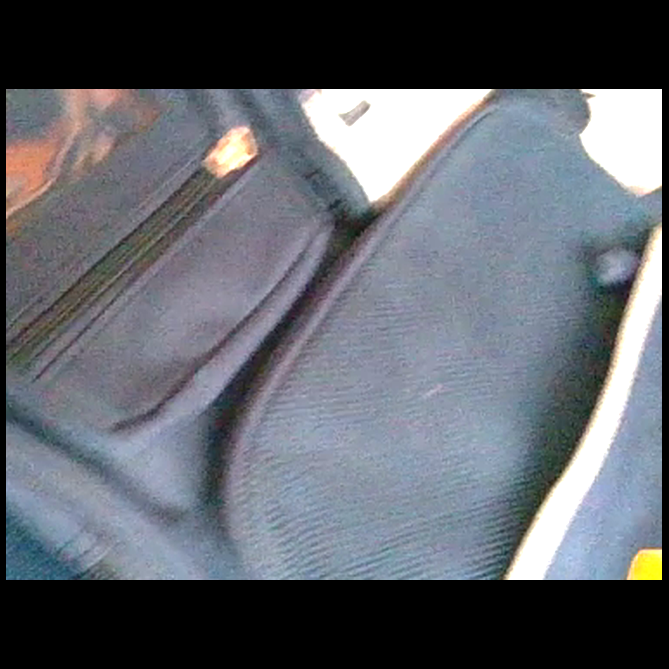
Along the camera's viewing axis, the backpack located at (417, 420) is 219 millimetres out.
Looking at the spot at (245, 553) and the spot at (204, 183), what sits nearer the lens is the spot at (245, 553).
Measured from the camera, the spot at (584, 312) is 279 millimetres away.
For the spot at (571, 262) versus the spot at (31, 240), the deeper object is the spot at (571, 262).
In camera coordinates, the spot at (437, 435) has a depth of 223 millimetres.
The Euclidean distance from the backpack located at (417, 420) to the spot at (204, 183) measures 99 millimetres.
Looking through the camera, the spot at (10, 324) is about 160 millimetres away.
